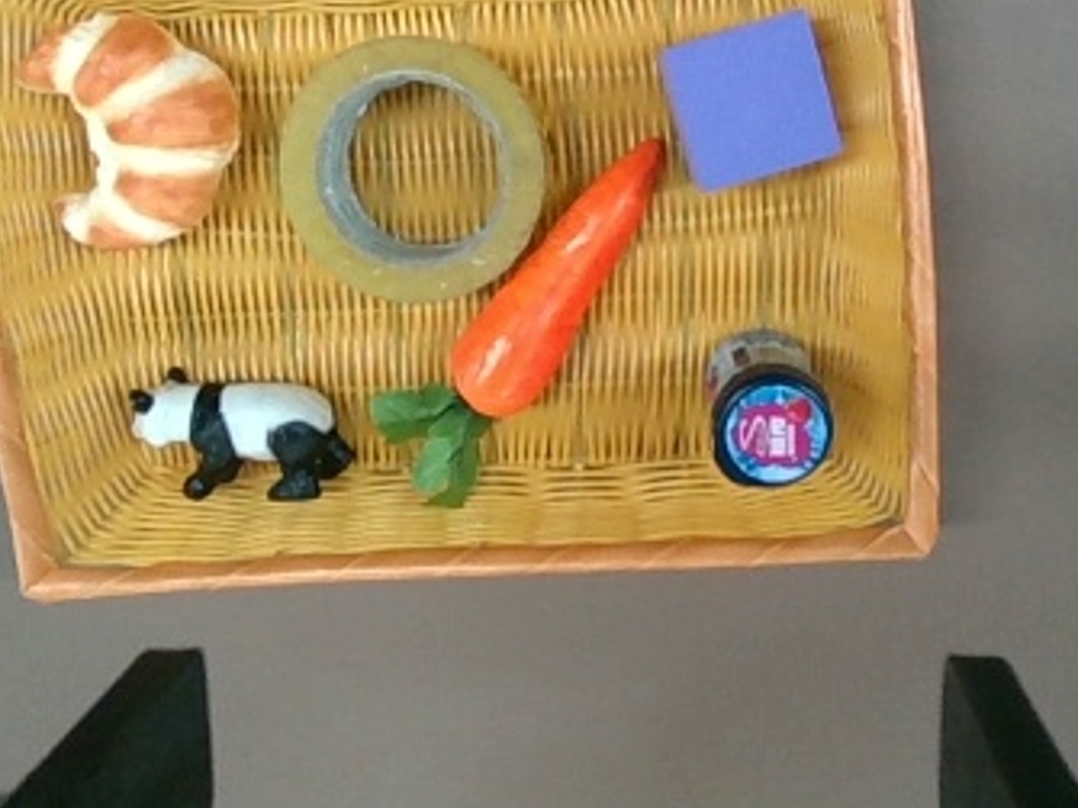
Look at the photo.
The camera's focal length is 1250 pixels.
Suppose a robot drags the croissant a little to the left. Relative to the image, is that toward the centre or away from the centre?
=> away from the centre
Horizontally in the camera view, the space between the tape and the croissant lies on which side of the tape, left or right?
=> left
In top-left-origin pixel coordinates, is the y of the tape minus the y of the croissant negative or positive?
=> positive
